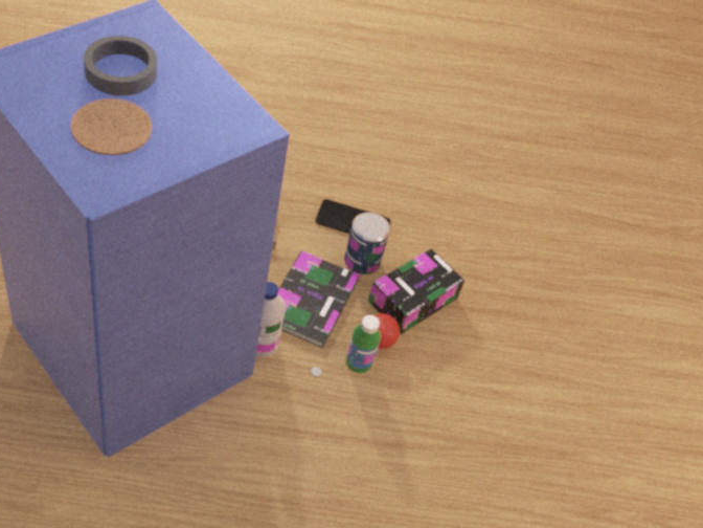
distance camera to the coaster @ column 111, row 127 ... 4.0 feet
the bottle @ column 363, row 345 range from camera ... 5.6 feet
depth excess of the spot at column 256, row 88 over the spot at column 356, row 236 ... 1.2 feet
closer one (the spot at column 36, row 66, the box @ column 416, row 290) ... The spot at column 36, row 66
